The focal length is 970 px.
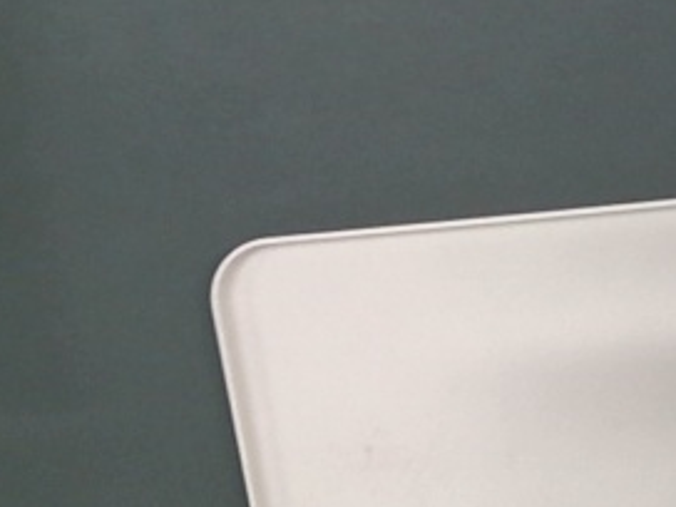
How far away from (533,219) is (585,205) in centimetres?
2.9

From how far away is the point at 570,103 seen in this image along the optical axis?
0.486 meters

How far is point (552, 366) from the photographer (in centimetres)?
52.2

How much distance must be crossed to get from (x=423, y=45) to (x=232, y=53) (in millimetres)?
100

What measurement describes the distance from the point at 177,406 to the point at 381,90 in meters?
0.219

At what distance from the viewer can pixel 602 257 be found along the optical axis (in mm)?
499

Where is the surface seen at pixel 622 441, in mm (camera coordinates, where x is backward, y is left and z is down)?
(-525, -159, 106)

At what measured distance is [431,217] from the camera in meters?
0.517

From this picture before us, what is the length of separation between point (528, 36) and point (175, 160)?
20.0 centimetres

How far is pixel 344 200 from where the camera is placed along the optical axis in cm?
52.6

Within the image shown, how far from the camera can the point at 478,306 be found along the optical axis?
20.51 inches

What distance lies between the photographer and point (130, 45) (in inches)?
20.72

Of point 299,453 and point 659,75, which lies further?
point 299,453

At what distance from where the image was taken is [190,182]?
540mm

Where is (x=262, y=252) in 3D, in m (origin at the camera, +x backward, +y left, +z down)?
(-0.539, 0.039, -0.001)

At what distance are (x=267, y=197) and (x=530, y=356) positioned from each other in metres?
0.167

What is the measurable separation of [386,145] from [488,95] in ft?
0.198

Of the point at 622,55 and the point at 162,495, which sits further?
the point at 162,495

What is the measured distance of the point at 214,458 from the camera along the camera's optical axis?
58.4 centimetres

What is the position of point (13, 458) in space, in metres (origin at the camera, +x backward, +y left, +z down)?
(-0.606, 0.185, 0.119)

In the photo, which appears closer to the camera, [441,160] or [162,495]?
[441,160]
